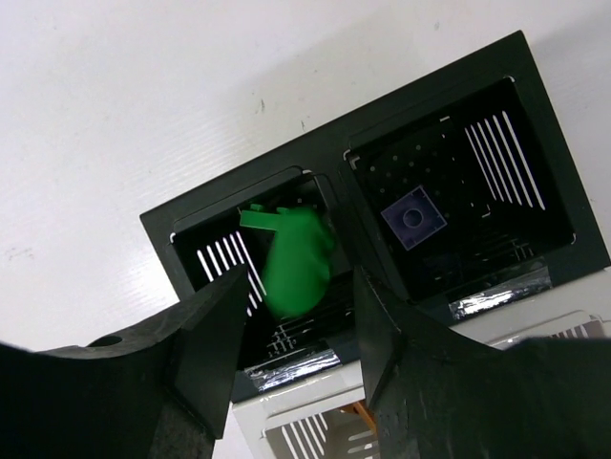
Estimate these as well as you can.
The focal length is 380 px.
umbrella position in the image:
Not in view.
